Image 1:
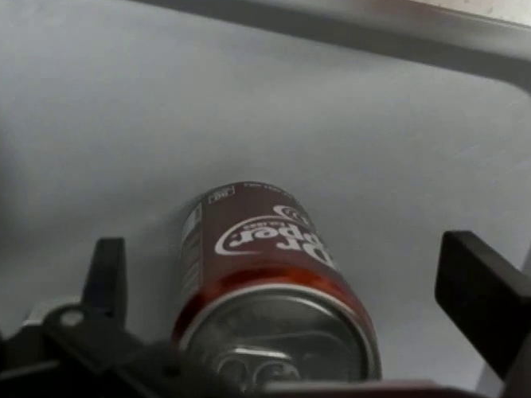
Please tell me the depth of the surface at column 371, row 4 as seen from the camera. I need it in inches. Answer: 8.7
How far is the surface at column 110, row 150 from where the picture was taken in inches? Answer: 9.3
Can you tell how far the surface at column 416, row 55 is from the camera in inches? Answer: 9.4
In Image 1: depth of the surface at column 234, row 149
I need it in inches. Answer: 9.5
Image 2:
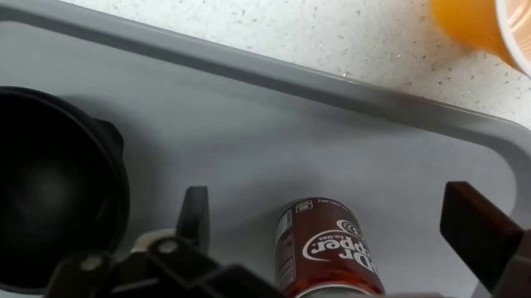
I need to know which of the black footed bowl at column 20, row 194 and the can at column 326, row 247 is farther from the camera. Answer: black footed bowl
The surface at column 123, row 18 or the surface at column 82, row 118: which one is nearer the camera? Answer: surface at column 82, row 118
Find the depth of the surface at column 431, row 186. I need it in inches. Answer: 11.5
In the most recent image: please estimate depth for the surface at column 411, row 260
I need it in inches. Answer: 12.1
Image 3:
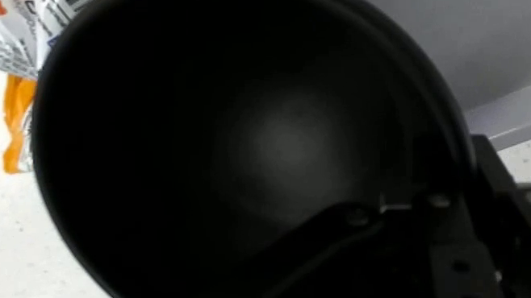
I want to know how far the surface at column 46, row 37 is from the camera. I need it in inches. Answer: 9.9
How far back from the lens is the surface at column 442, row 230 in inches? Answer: 4.4
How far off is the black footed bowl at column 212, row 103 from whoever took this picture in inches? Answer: 8.1
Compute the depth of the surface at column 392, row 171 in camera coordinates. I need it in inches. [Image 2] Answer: 11.4
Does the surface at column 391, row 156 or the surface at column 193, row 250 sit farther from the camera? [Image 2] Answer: surface at column 391, row 156
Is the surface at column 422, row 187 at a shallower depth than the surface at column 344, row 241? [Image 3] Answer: No
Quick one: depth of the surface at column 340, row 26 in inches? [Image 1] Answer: 8.9
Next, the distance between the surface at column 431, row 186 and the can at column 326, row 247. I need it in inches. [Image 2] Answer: 4.1
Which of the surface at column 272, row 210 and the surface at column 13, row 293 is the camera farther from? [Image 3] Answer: surface at column 13, row 293
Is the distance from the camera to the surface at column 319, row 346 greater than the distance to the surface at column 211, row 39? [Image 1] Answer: No
